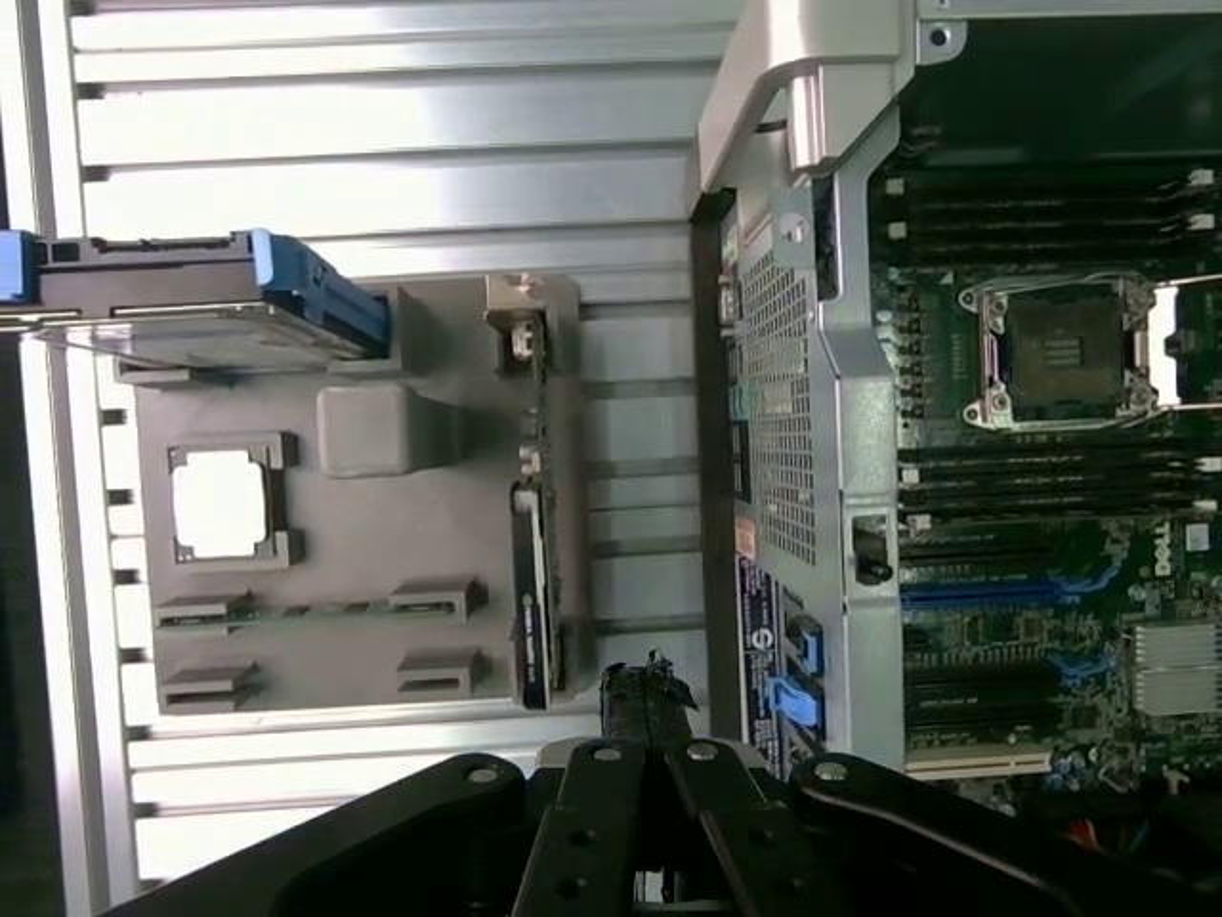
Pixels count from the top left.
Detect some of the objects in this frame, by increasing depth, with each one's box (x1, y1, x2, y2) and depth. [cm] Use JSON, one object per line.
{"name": "green computer motherboard", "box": [871, 151, 1222, 808], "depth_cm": 36.2}
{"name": "gray plastic parts tray", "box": [122, 277, 590, 713], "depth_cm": 37.0}

